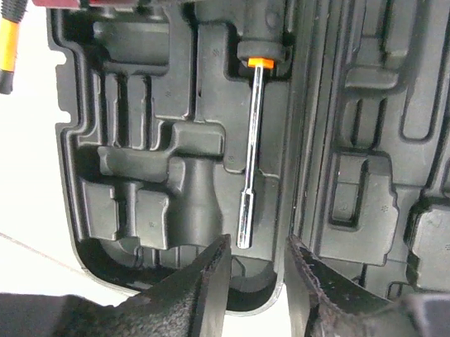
[request] For alignment with the tool case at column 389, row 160, what lateral step should the arm take?
A) 7.1 cm right
B) 7.1 cm left
[reply] A)
[request] how far ahead of the gripper tips is the tool case along its axis
A) 8.7 cm
B) 16.0 cm
C) 4.7 cm
[reply] C)
[request] sideways offset the screwdriver at column 260, row 64 vs gripper
[reply] 0.1 cm right
[request] Distance from the jaw tips to the screwdriver at column 260, row 64 along the approach axis?
A) 4.0 cm
B) 2.1 cm
C) 7.9 cm
[reply] C)
